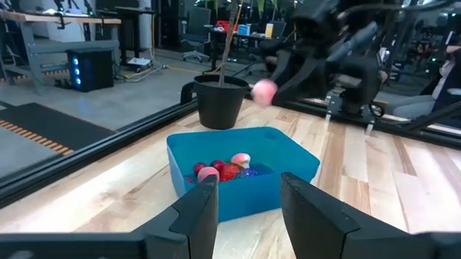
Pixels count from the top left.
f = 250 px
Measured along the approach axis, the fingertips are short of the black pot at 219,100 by 41.9 cm.
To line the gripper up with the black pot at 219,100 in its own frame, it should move 2.3 cm to the left and 4.2 cm down.
